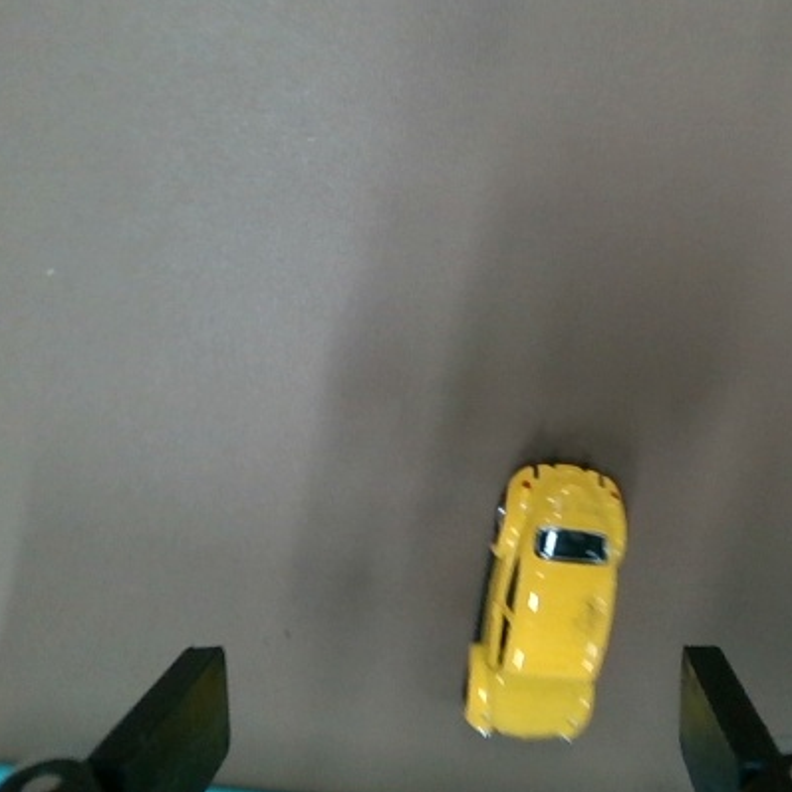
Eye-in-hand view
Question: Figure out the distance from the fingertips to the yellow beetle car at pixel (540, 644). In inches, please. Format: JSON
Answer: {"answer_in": 4.1}

